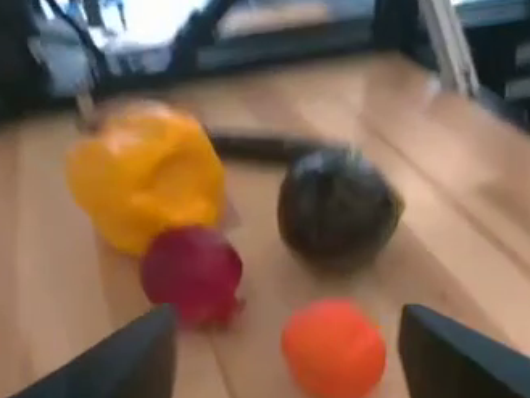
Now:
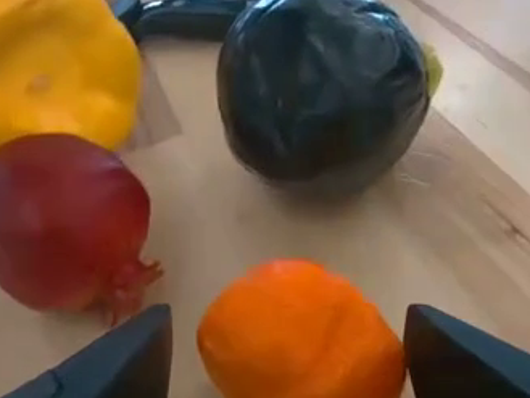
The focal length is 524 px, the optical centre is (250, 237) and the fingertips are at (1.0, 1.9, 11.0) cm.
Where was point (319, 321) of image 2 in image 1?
[346, 334]
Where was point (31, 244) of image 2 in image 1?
[185, 285]
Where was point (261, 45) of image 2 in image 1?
[309, 189]
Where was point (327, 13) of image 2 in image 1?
[347, 176]
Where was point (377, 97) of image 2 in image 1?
[370, 218]
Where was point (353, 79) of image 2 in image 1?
[358, 209]
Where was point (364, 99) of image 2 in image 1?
[363, 219]
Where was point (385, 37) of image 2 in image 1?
[378, 190]
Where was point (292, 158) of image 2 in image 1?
[321, 248]
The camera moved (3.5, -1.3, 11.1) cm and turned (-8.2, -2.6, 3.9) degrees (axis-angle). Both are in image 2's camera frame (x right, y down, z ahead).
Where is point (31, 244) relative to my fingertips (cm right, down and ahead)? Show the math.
In image 1: (185, 285)
Lens distortion: small
Without the rotation = (185, 285) rotated by (8.2, 2.6, -3.9) degrees = (210, 213)
Parallax in x = 210 - 31 = 179 px
Pixels from centre = 210 - 250 = -40 px
Depth = (focal length * move right - pixels from centre * move ahead) / parallax = (524 * 3.5 - (-40) * 11.1) / 179 = (1834 - (-444)) / 179 = 2278 / 179 = 12.7 cm
Right of the camera = (x - centre x) * depth / focal length = (31 - 250) * 12.7 / 524 = -5.3 cm
Down from the camera = (y - centre y) * depth / focal length = (244 - 237) * 12.7 / 524 = 0.2 cm
Offset = (right, down, depth) - fingertips = (-5.3, 0.2, 12.7) - (1.0, 1.9, 11.0) = (-6.3, -1.7, 1.7) cm
Would closing now pinch that exact spot? no
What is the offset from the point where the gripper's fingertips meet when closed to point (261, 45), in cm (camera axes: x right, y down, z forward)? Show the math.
In image 1: (309, 189)
Lens distortion: small
Without the rotation = (309, 189) rotated by (8.2, 2.6, -3.9) degrees = (329, 106)
Parallax in x = 329 - 261 = 68 px
Pixels from centre = 329 - 250 = 79 px
Depth = (focal length * move right - pixels from centre * move ahead) / parallax = (524 * 3.5 - 79 * 11.1) / 68 = (1834 - 876.9) / 68 = 957.1 / 68 = 14.1 cm
Right of the camera = (x - centre x) * depth / focal length = (261 - 250) * 14.1 / 524 = 0.3 cm
Down from the camera = (y - centre y) * depth / focal length = (45 - 237) * 14.1 / 524 = -5.2 cm
Offset = (right, down, depth) - fingertips = (0.3, -5.2, 14.1) - (1.0, 1.9, 11.0) = (-0.7, -7.1, 3.1) cm
Would closing now pinch that exact spot? no
